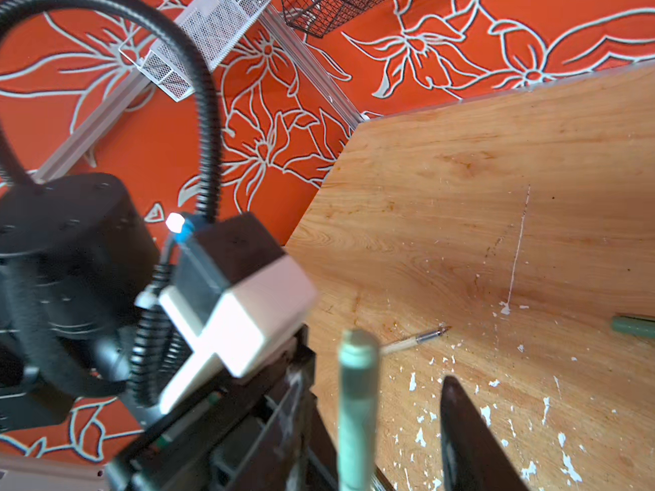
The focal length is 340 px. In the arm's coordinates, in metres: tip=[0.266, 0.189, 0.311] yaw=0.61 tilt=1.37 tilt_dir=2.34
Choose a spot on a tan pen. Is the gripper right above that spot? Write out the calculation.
Tan pen: pixel (417, 338)
Spot straight below the gripper: below the picture
Error right in the picture ≈ -0.142 m
Error up in the picture ≈ 0.182 m
Picture right, in the arm's axes = (cos(yaw), sin(yaw)) = (cos(0.61), sin(0.61)) = (0.820, 0.573)
Picture up, in the arm's axes = (-sin(yaw), cos(yaw)) = (-0.573, 0.820)
Move = error right × picture right + error up × picture up = -0.142 × (0.820, 0.573) + 0.182 × (-0.573, 0.820) = (-0.221, 0.068) m
New position = tip + move = (0.266, 0.189) + (-0.221, 0.068) = (0.045, 0.257) m
Length of the move = √((-0.221)² + 0.068²) = 0.231 m
Lined up (within 0.02 m)? 0.231 ≥ 0.02, so no
